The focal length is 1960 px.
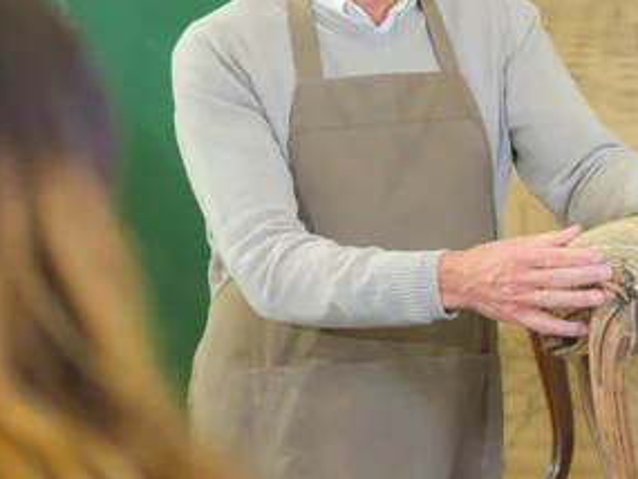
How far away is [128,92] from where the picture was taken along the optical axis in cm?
447

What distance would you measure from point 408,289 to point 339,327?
0.77 feet

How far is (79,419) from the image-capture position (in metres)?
1.04

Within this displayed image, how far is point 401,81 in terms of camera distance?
290 centimetres

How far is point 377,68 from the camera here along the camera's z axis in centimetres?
292

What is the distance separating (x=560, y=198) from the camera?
301 cm

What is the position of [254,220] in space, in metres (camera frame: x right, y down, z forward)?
(-0.09, -0.03, 2.75)

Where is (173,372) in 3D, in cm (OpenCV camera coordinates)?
(-33, 30, 450)

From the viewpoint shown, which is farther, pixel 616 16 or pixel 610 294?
pixel 616 16

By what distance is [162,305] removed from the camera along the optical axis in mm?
4500

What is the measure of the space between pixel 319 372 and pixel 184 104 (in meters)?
0.44

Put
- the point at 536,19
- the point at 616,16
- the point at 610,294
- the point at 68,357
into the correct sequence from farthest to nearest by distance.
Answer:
the point at 616,16
the point at 536,19
the point at 610,294
the point at 68,357

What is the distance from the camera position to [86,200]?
1038 millimetres

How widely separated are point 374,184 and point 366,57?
202 millimetres

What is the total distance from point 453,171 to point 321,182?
201 mm

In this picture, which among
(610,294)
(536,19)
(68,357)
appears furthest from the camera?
(536,19)

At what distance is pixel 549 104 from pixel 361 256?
0.51 m

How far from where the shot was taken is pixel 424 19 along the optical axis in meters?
2.97

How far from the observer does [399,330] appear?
2.84 m

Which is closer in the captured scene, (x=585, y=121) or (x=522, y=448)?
(x=585, y=121)

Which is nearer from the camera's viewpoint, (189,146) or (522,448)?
(189,146)

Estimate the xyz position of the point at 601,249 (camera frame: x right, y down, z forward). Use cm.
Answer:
(37, 1, 257)

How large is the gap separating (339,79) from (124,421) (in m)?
1.87
